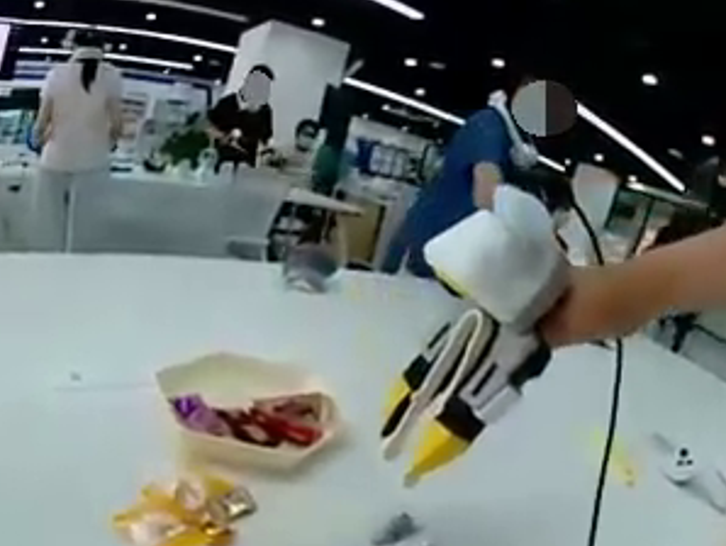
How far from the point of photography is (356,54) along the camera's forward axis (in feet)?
18.967

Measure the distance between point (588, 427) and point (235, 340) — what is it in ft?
1.871

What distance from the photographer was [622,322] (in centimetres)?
32.5

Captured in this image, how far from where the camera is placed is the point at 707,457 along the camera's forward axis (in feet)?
2.464

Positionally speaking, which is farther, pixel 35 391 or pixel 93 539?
pixel 35 391

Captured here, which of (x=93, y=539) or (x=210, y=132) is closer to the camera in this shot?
(x=93, y=539)

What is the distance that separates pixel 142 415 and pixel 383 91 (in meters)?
5.981

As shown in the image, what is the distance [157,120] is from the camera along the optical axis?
5.520 metres

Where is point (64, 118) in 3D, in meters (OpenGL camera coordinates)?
(-1.307, 0.764, -1.967)

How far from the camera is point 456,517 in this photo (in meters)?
0.441

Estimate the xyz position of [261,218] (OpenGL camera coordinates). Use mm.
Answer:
(-511, 291, -2603)

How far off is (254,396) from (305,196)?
2.710 metres

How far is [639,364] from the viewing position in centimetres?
129.5

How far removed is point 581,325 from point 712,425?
36.90 inches

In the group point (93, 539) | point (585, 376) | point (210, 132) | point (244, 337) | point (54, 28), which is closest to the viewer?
point (93, 539)

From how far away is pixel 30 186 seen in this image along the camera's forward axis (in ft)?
7.067

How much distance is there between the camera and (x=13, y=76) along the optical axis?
7.245 ft

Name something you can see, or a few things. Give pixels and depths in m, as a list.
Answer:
- cream hexagonal tray (230, 379): 0.596 m
